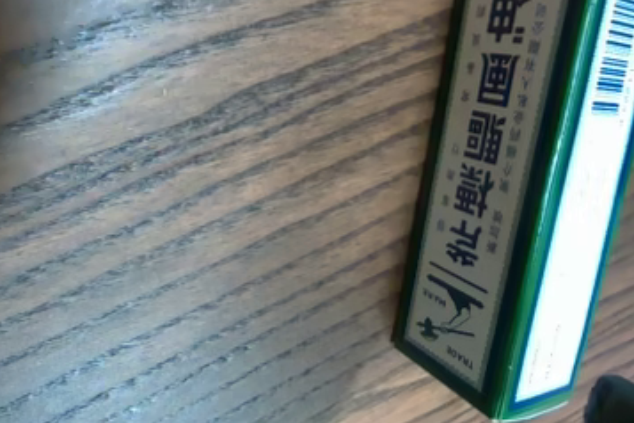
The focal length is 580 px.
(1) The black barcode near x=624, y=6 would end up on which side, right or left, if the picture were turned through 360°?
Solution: Right
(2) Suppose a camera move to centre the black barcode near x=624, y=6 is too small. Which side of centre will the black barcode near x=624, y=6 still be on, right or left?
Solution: Right
